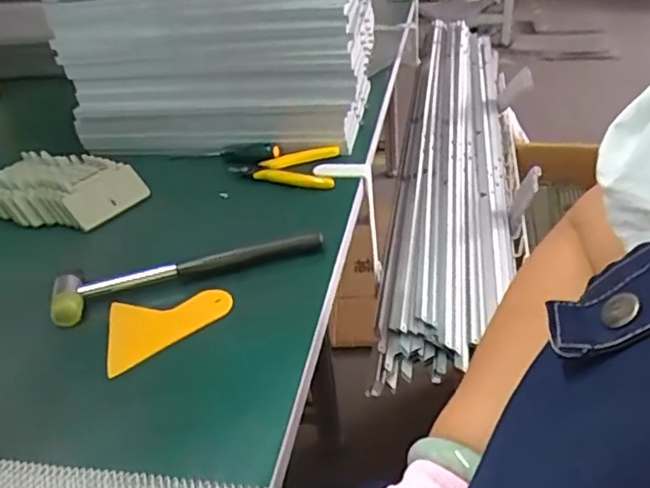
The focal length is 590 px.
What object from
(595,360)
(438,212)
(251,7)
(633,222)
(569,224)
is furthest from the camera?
(438,212)

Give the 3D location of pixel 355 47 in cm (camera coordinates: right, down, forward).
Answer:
(3.2, -20.9, 62.9)

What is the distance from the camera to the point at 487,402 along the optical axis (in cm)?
33.3

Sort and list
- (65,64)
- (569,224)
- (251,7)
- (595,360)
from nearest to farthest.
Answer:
(595,360), (569,224), (251,7), (65,64)

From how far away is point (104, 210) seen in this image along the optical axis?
622mm

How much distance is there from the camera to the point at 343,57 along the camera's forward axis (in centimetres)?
62.1

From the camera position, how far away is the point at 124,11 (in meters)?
0.685

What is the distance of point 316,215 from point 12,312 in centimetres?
33.0

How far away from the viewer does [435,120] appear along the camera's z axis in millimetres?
1019

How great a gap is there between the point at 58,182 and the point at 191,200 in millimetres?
139

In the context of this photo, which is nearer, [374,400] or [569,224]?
[569,224]

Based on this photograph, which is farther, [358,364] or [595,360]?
[358,364]

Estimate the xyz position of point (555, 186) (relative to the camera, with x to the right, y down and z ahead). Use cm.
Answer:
(41.9, -10.4, 108.0)

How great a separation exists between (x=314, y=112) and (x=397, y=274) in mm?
214

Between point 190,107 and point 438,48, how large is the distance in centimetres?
78.7

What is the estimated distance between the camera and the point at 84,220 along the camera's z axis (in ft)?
2.021

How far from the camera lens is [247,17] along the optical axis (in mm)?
614

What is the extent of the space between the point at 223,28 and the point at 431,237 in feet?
1.168

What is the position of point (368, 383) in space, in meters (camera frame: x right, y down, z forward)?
(0.046, 0.151, 0.640)

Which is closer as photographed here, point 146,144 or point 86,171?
point 86,171

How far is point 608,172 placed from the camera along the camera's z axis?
27.8 cm

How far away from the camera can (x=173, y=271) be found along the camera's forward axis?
0.518 metres

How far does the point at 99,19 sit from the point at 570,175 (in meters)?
0.863
